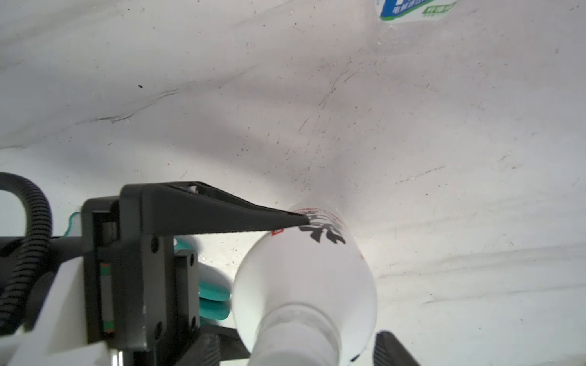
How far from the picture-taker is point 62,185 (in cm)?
34.7

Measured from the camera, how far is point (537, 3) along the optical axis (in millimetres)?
275

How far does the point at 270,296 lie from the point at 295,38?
0.904 feet

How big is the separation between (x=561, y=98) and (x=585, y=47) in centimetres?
5.0

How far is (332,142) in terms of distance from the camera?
0.997ft

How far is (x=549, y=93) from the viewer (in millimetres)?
276

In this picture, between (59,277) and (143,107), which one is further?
(143,107)

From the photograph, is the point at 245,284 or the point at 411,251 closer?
the point at 245,284

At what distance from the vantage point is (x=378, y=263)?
0.991 feet

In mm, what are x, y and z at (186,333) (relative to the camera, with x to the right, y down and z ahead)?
(-69, 91, 165)

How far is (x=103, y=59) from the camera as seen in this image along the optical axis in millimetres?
334

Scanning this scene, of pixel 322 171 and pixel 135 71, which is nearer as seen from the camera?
pixel 322 171

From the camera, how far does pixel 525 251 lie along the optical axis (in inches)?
11.16

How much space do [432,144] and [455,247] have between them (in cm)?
11.1

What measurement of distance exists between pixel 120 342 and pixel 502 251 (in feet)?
1.16

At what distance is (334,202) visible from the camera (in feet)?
1.00

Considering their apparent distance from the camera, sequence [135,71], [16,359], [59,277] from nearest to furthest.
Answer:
[16,359], [59,277], [135,71]

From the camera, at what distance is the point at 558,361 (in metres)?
0.28

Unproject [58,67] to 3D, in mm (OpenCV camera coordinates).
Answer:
(-297, -135, 342)

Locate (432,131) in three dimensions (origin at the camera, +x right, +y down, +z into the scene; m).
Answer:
(0.153, -0.052, 0.291)

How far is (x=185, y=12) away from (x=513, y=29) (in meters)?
0.36

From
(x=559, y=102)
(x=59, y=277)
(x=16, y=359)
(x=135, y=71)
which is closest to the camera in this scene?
(x=16, y=359)

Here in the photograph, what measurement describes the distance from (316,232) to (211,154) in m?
0.23
